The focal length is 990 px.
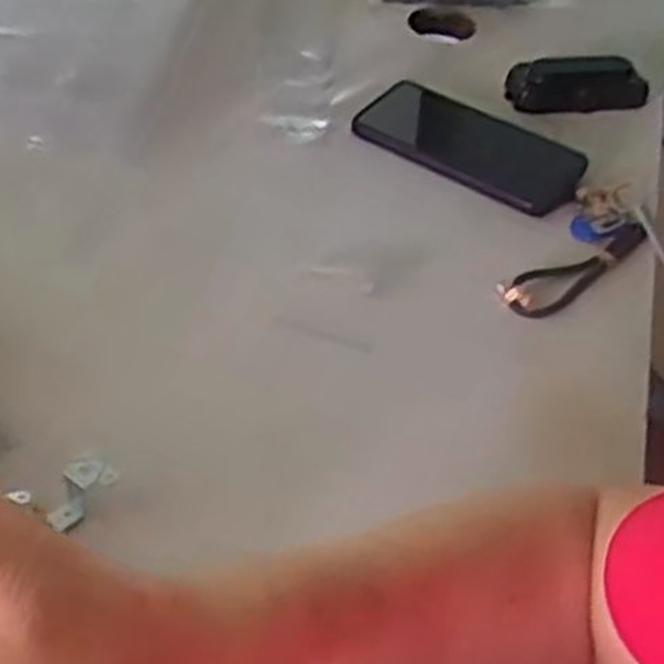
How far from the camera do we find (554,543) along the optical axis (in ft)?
1.326

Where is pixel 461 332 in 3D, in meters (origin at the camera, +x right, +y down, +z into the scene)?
(0.083, 0.000, 0.645)

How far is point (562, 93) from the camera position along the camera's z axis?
0.833 meters

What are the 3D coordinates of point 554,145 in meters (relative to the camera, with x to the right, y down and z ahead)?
(0.173, -0.146, 0.794)

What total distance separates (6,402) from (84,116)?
0.217m

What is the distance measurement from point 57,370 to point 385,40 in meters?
0.469

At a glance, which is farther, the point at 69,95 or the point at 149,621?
the point at 69,95

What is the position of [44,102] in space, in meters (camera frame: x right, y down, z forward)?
(-0.208, -0.166, 0.711)

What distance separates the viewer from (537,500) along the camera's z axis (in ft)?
1.367

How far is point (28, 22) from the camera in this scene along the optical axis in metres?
0.683

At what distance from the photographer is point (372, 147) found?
0.771 m

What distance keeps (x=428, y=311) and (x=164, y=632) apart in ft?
1.345

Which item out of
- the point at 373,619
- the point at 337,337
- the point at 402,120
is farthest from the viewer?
the point at 402,120

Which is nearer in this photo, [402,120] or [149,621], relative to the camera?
[149,621]

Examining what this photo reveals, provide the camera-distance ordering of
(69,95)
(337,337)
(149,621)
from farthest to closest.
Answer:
(69,95)
(337,337)
(149,621)

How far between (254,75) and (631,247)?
0.301 meters

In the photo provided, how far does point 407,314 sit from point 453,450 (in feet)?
0.329

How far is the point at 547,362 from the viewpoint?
641 millimetres

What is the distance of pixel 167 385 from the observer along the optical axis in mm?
668

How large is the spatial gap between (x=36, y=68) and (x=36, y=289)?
17.8 centimetres

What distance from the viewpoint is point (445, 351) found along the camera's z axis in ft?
2.108

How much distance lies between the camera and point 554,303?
653 millimetres
